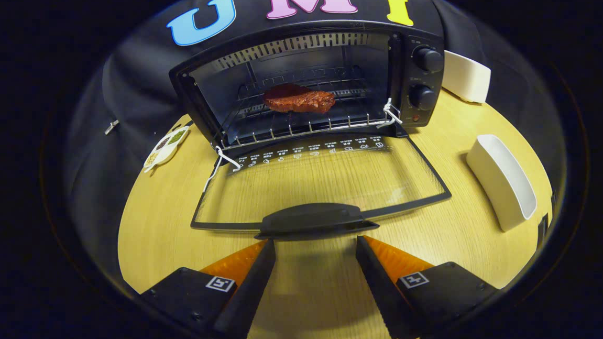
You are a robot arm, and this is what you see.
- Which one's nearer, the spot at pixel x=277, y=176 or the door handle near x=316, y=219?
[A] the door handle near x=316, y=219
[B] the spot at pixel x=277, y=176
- [A] the door handle near x=316, y=219
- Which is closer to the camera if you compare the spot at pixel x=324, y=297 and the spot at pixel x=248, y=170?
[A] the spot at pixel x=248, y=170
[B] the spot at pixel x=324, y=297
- [B] the spot at pixel x=324, y=297
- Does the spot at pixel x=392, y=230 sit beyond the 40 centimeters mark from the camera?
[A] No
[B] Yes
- [A] No
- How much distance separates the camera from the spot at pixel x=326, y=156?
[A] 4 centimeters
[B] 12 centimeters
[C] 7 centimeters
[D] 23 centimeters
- [D] 23 centimeters
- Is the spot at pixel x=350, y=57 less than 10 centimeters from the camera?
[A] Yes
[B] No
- [B] No
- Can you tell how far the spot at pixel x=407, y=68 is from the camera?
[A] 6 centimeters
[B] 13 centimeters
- [B] 13 centimeters
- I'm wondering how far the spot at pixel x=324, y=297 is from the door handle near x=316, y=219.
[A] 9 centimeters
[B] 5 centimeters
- [A] 9 centimeters
